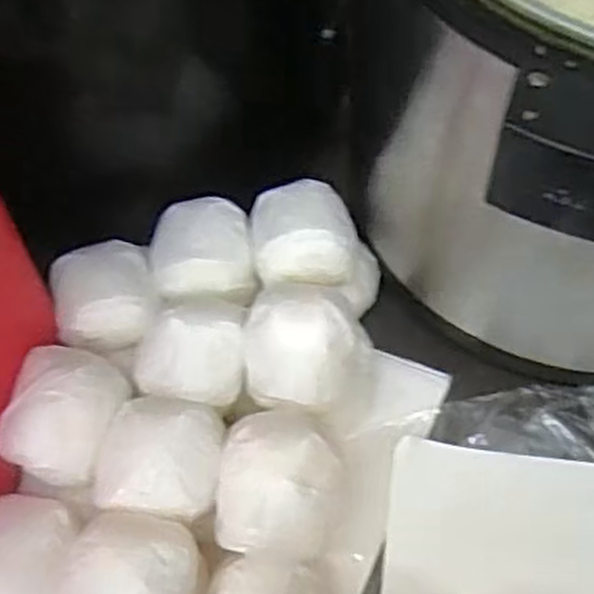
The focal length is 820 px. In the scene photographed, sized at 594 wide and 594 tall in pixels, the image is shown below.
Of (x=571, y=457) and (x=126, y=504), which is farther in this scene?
(x=571, y=457)

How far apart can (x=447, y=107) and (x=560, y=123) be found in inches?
6.07

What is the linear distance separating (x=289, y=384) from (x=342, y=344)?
0.043 meters

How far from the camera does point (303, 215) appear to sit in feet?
1.896

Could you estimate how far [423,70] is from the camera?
498 millimetres

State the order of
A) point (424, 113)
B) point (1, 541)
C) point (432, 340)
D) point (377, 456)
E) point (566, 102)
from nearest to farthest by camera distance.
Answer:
point (566, 102)
point (1, 541)
point (424, 113)
point (377, 456)
point (432, 340)

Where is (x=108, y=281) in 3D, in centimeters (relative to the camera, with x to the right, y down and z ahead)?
(-12.9, -1.0, 57.2)

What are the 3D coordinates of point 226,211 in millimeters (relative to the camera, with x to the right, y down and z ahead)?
(-50, -60, 592)

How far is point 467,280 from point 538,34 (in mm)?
231

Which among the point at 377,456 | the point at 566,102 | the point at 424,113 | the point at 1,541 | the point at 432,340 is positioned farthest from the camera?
the point at 432,340

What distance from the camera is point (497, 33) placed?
0.386 meters

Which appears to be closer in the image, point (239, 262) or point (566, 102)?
point (566, 102)

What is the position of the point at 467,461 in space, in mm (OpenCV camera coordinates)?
(120, 116, 570)

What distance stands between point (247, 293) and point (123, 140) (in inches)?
5.73

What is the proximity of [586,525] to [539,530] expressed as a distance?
0.031 meters

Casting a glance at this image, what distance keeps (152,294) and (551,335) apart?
28.3 cm

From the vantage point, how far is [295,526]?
0.468m

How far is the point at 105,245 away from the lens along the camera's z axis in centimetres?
59.3

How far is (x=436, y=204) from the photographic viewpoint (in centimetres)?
55.6

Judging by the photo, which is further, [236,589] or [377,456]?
[377,456]

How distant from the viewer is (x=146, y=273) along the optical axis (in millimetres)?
587

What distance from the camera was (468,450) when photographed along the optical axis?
57.3 centimetres

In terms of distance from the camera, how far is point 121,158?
0.612 meters
